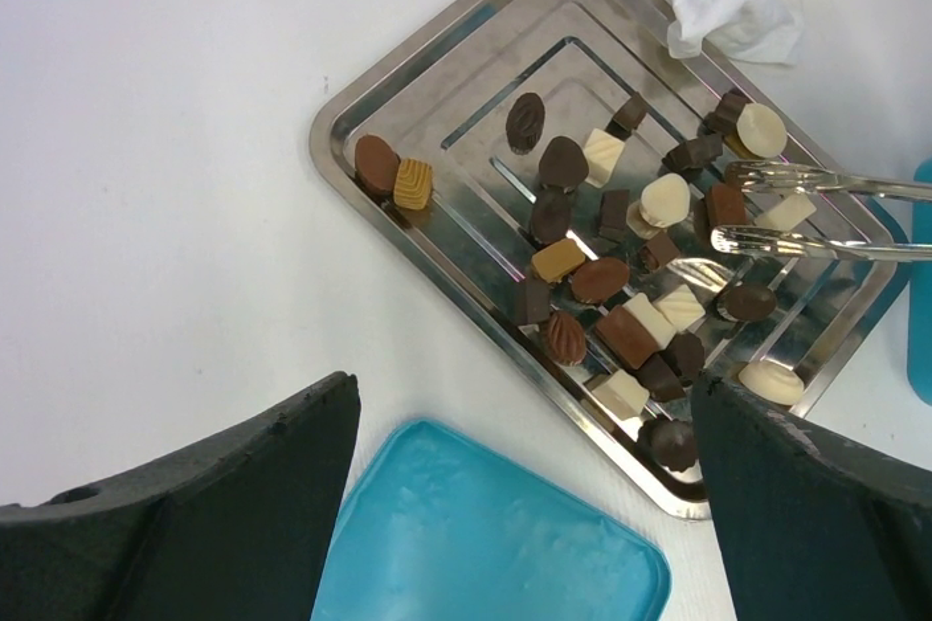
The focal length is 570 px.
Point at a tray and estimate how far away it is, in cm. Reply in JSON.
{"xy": [565, 44], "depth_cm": 39.3}
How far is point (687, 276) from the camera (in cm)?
37.1
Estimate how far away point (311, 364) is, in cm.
33.2
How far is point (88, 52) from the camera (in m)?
0.35
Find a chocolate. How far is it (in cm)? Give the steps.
Pixel: (527, 113)
Opposite edges: (525, 94), (525, 152)
Size in pixels = 152 - 94 = 58 px
Real size ≈ 3.7 cm
Depth = focal length × real size / size in pixels = 570 × 3.7 / 58 = 36.4 cm
